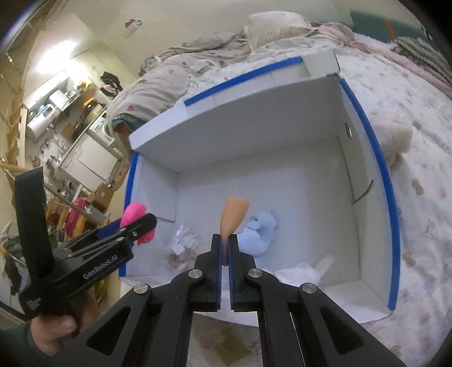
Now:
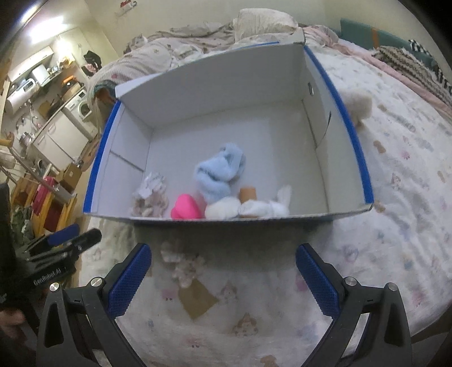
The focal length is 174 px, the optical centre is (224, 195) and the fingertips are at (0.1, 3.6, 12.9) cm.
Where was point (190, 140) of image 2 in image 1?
[219, 191]
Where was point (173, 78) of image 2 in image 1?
[195, 123]
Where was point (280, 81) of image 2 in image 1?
[313, 121]
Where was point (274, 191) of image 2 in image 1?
[309, 254]
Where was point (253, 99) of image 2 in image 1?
[284, 141]
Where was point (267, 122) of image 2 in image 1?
[301, 170]
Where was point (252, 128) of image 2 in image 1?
[286, 177]
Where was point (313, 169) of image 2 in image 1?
[349, 228]
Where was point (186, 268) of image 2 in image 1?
[222, 329]
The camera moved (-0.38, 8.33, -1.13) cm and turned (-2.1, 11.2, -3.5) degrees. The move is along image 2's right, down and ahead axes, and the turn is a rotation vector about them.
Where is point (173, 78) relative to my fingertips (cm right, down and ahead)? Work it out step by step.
Match in image 1: (195, 123)
Lens distortion: too large to triangulate
Depth ≈ 22.8 cm
Right of the camera ≈ -8.3 cm
Down from the camera ≈ -19.2 cm
Offset = (right, down, depth) - fingertips = (-8.3, -19.2, 22.8) - (0.1, 3.6, 12.9) = (-8.4, -22.8, 9.9) cm
Would the fingertips close on that exact spot? no
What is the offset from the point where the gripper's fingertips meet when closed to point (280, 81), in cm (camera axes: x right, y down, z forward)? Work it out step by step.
Match in image 1: (313, 121)
Lens distortion: too large to triangulate
Depth ≈ 23.0 cm
Right of the camera ≈ 9.1 cm
Down from the camera ≈ -18.7 cm
Offset = (right, down, depth) - fingertips = (9.1, -18.7, 23.0) - (0.1, 3.6, 12.9) = (9.0, -22.3, 10.1) cm
Would the fingertips close on that exact spot? no
